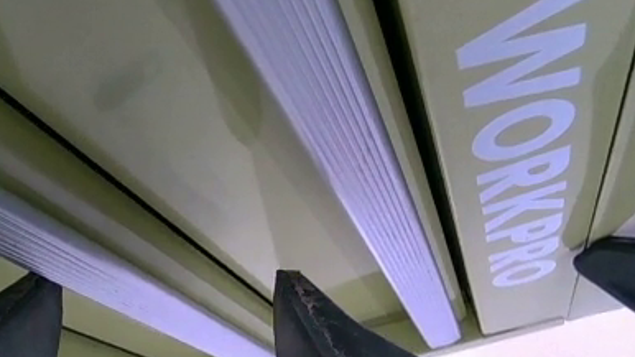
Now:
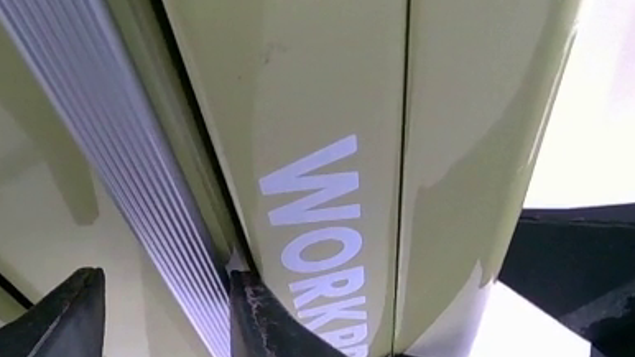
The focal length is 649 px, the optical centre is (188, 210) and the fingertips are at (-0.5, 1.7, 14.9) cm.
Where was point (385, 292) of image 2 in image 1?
[588, 174]
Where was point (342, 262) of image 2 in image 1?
[546, 143]
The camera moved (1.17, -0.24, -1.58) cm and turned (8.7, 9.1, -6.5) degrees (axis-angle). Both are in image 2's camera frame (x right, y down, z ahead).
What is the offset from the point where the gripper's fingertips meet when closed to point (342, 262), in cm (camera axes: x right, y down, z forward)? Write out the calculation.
In image 1: (546, 143)
Lens distortion: small
With the camera's turn undone = (546, 143) rotated by (-8.7, -9.1, 6.5) degrees = (421, 276)
Disparity in x = 421 - 342 = 79 px
Pixels from centre = 421 - 188 = 233 px
Depth = (focal length * move right - pixels from centre * move ahead) / disparity = (649 * 1.17 - 233 * (-1.58)) / 79 = (759.33 - (-368.14)) / 79 = 1127.47 / 79 = 14.3 cm
Right of the camera = (x - centre x) * depth / focal length = (342 - 188) * 14.3 / 649 = 3.4 cm
Down from the camera = (y - centre y) * depth / focal length = (262 - 210) * 14.3 / 649 = 1.1 cm
From the fingertips = (right, down, depth) - fingertips = (3.4, 1.1, 14.3) - (-0.5, 1.7, 14.9) = (3.9, -0.6, -0.6) cm
Between the fingers? maybe
